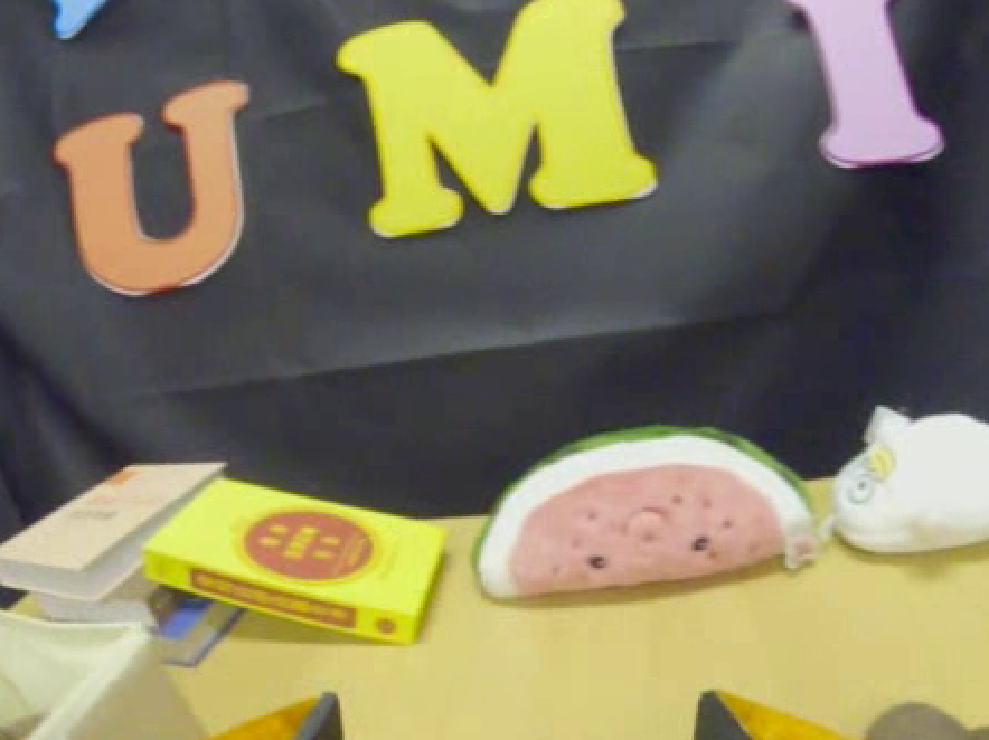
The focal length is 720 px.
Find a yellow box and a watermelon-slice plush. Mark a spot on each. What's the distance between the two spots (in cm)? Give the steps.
Yellow box: at (323, 562), depth: about 62.7 cm
Watermelon-slice plush: at (661, 501), depth: about 60.6 cm
Difference across the image: about 31.2 cm
Depth difference = 62.7 - 60.6 = 2.1 cm
Distance = sqrt(difference across the image^2 + depth difference^2) = sqrt(31.2^2 + 2.1^2) = 31.3 cm
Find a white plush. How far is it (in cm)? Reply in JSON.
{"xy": [938, 484], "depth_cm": 55.9}
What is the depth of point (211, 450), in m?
0.963
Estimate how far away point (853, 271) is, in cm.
84.8
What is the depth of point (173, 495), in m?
0.716
